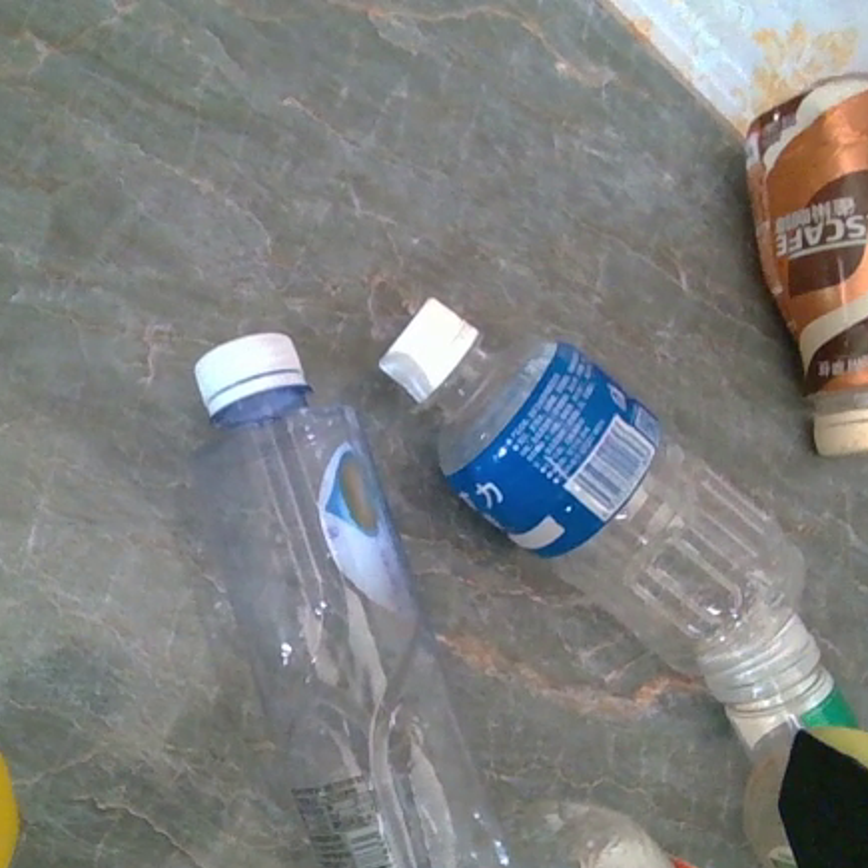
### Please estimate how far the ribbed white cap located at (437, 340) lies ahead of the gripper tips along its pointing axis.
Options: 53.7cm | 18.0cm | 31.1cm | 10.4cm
18.0cm

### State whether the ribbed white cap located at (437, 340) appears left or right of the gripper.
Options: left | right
right

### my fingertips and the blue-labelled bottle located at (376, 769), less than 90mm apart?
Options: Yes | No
No

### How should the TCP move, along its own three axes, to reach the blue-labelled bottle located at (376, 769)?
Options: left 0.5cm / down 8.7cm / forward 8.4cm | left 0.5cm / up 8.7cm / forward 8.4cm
left 0.5cm / down 8.7cm / forward 8.4cm

